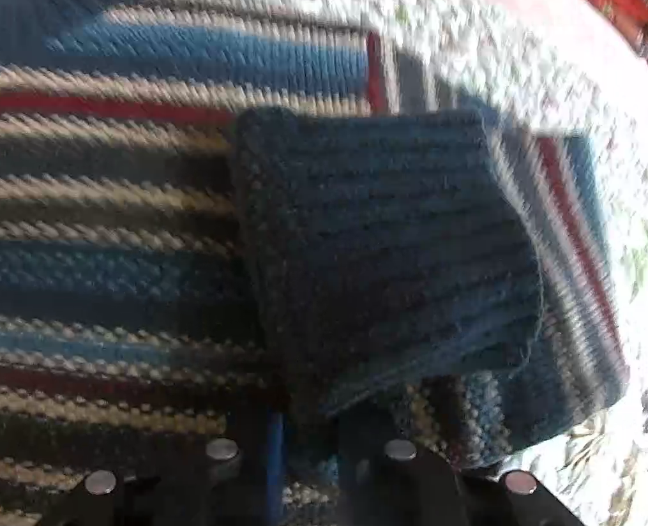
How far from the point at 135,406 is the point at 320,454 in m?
0.057

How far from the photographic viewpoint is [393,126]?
13.0cm

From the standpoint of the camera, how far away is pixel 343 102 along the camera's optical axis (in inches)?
6.12

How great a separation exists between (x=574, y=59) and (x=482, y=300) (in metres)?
0.362

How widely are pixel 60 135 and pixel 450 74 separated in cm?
20.5

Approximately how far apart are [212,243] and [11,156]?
0.268ft

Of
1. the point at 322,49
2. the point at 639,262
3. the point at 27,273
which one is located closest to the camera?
the point at 27,273

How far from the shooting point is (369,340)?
0.099 m

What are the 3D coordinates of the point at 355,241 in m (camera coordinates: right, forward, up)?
(0.009, 0.110, 0.006)

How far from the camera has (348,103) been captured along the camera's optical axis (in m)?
0.156

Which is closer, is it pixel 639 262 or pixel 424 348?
pixel 424 348

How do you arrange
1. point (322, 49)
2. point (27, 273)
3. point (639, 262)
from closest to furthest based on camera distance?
point (27, 273), point (322, 49), point (639, 262)

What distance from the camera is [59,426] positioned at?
91 millimetres

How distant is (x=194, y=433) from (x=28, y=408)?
0.055 m

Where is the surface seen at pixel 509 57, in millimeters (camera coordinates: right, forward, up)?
(140, 241, 156)

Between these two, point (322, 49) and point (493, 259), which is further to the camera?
point (322, 49)

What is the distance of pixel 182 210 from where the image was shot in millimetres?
120

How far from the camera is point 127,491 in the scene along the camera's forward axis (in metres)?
0.061

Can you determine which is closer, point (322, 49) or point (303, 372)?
point (303, 372)

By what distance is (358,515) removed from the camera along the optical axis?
0.071 m

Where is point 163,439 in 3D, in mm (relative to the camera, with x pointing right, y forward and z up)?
(-49, 103, -53)

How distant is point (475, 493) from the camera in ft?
0.228

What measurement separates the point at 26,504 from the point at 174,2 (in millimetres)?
204
